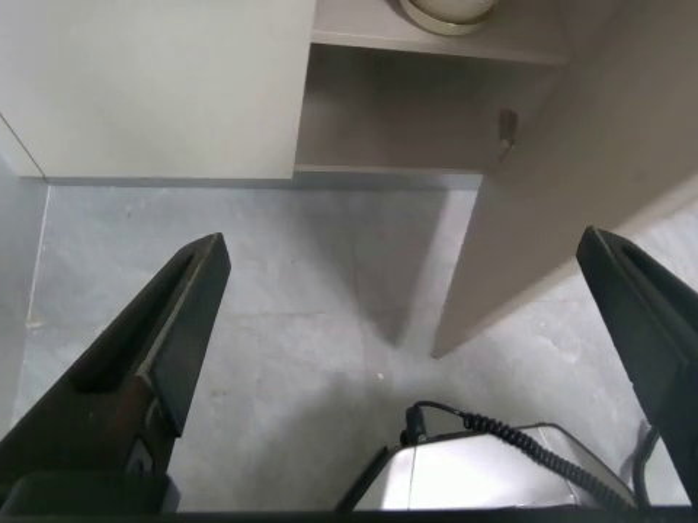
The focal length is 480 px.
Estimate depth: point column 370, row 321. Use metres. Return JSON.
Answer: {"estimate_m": 0.883}
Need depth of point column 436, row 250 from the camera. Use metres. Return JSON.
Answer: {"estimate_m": 0.977}
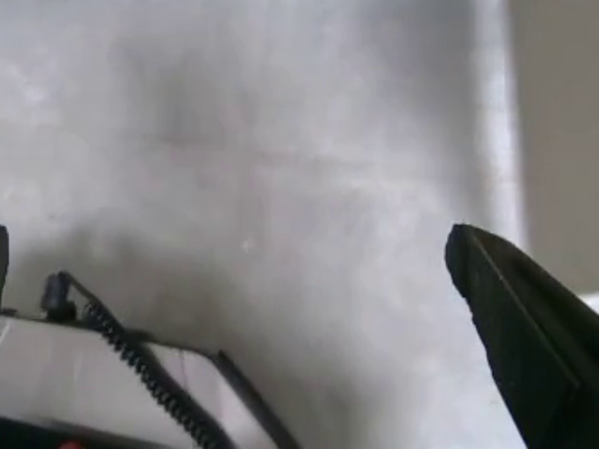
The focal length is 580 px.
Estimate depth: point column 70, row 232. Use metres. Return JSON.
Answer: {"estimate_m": 0.782}
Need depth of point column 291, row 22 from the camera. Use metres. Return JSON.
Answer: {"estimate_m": 0.823}
